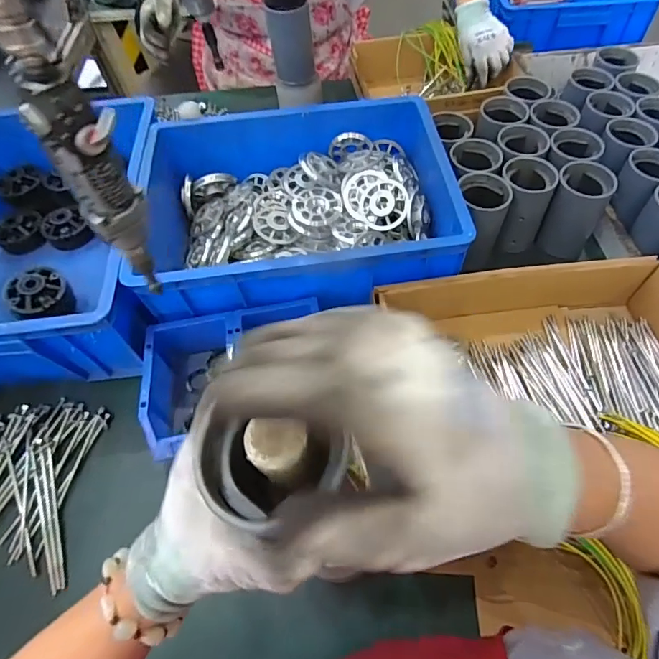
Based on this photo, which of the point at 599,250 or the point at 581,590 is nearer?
the point at 581,590

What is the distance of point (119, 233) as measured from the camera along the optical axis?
1.192ft

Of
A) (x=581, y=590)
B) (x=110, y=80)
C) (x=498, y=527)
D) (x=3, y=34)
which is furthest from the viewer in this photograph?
(x=110, y=80)

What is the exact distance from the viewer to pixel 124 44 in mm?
1314

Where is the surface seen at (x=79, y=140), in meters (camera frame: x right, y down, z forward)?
(-0.155, -0.119, 0.291)

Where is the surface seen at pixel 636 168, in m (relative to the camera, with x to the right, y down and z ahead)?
(0.436, -0.229, 0.605)

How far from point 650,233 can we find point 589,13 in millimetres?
617

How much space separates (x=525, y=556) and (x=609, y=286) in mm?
343

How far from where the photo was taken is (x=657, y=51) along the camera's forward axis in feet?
2.881

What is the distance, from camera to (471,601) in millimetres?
470

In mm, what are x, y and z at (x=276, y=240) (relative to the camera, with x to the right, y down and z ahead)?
(-74, -130, 662)

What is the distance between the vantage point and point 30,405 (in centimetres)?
60.5

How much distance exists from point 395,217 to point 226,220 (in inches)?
10.26

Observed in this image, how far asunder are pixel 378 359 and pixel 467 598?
1.335 ft

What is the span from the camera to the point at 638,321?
0.575 meters

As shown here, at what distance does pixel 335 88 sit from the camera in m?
1.049

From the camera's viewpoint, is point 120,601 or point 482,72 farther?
point 482,72

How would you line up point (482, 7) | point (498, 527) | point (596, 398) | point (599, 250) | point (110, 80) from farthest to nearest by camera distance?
1. point (110, 80)
2. point (482, 7)
3. point (599, 250)
4. point (596, 398)
5. point (498, 527)

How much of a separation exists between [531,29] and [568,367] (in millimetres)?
798

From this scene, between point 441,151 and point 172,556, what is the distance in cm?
54.7

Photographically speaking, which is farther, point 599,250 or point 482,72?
point 482,72

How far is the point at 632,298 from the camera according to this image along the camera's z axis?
590mm

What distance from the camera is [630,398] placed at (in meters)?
0.517
